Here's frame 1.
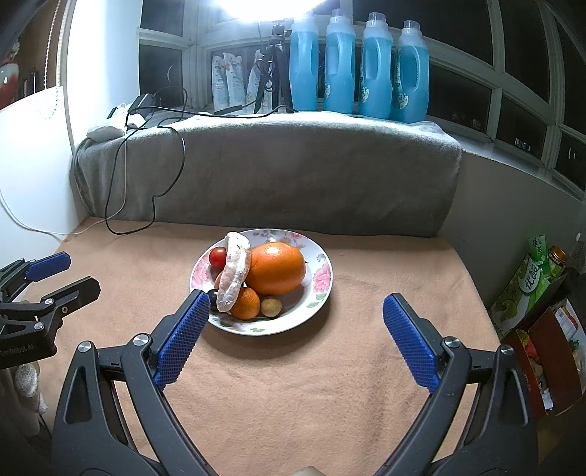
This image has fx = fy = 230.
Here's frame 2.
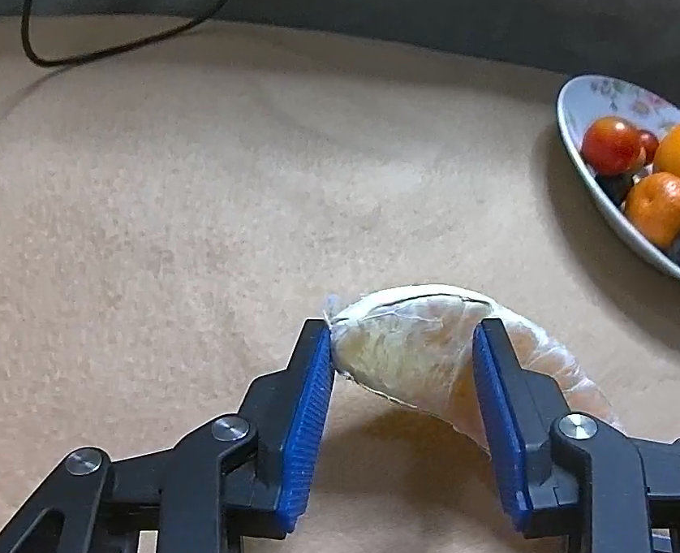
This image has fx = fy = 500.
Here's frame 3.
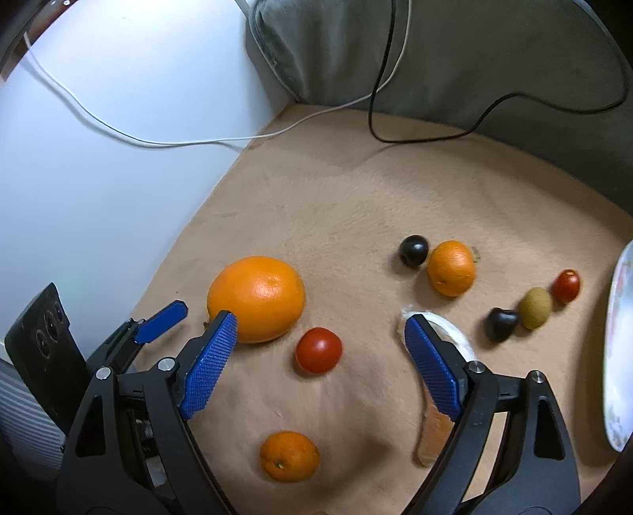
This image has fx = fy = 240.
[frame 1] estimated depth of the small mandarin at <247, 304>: 8.7 inches
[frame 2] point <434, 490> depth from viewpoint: 5.5 inches
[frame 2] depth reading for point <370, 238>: 7.5 inches
